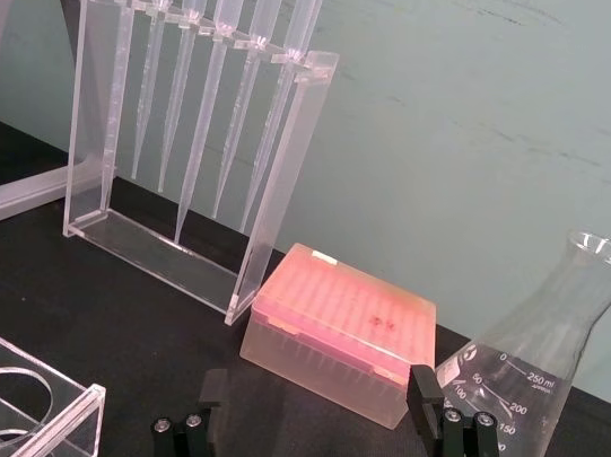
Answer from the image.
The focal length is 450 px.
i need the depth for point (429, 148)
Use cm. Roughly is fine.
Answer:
Approx. 65 cm.
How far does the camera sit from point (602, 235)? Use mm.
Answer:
Approx. 621 mm.
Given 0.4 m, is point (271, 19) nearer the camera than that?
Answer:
Yes.
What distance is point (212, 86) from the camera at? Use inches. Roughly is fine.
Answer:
Approx. 11 in.
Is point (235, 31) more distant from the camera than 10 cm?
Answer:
Yes.
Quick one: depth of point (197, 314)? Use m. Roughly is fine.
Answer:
Approx. 0.31 m.
